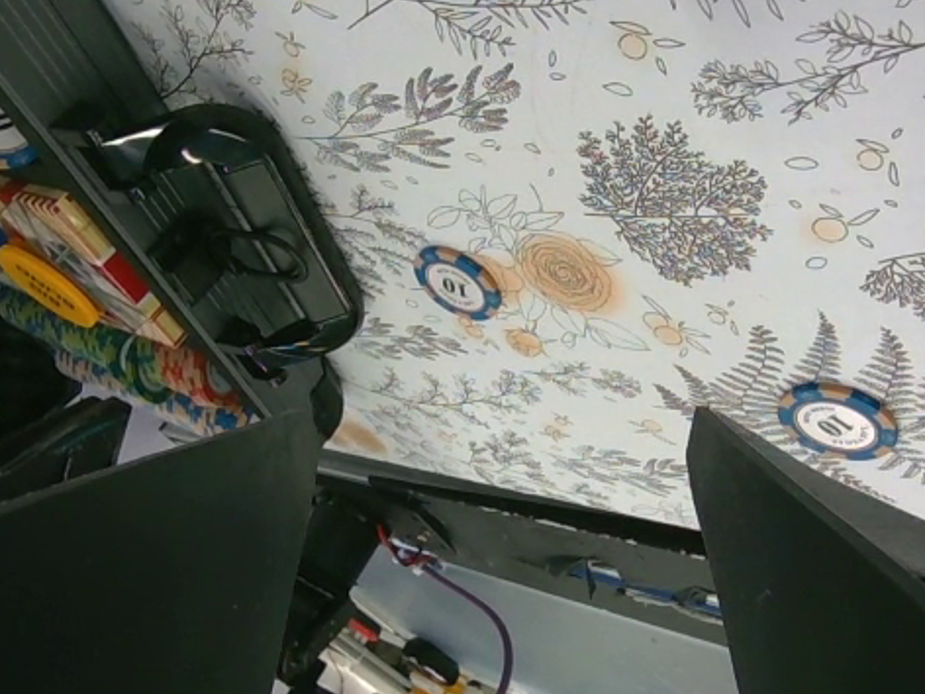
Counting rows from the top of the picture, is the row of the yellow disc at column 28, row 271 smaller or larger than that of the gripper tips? smaller
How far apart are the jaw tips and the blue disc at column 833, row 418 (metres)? approx. 0.161 m
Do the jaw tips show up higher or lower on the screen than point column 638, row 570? higher
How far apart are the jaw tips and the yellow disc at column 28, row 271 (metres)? approx. 0.275 m
